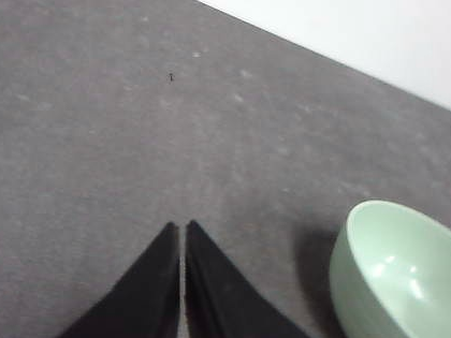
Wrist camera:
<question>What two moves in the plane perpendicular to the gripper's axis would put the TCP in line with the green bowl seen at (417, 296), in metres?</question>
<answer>Right 0.159 m, down 0.161 m.</answer>
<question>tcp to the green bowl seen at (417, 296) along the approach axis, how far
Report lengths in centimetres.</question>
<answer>16.8 cm.</answer>
